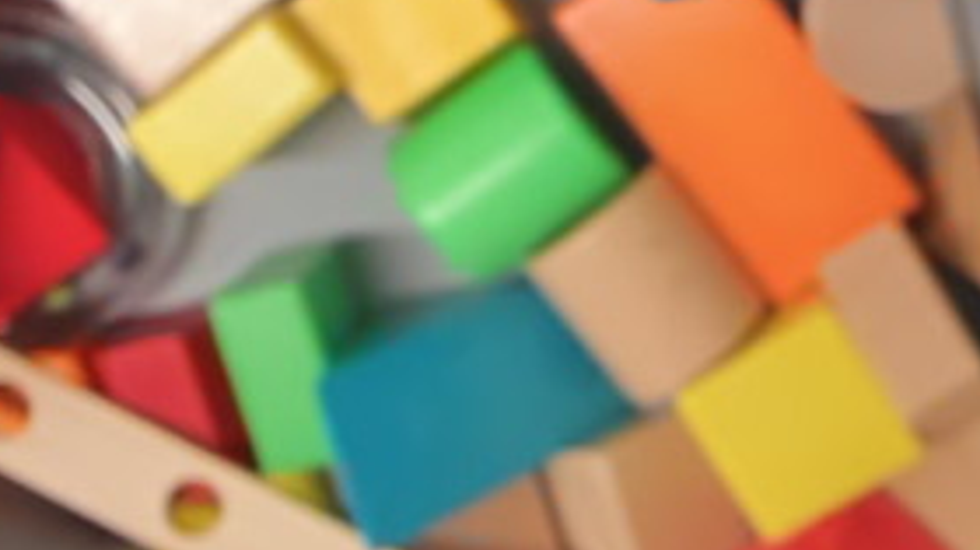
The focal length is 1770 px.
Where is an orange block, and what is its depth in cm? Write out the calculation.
Pixel: (712, 71)
Endpoints: (662, 165), (809, 52)
Size in the image = √((809 − 662)² + (165 − 52)²) = 185 px
Actual size ≈ 4.5 cm
Depth = focal length × actual size / size in the image = 1770 × 4.5 / 185 = 43.1 cm
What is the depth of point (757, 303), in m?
0.43
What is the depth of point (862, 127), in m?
0.43
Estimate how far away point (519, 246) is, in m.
0.42
